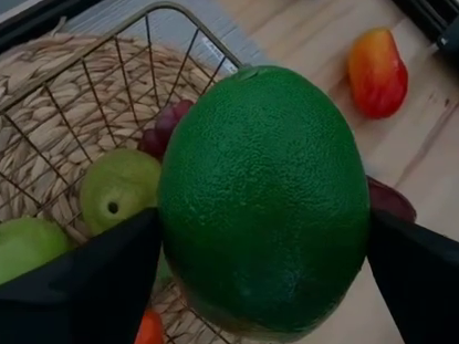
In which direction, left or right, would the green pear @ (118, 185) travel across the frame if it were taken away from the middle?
left

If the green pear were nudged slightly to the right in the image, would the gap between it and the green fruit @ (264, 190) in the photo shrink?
yes

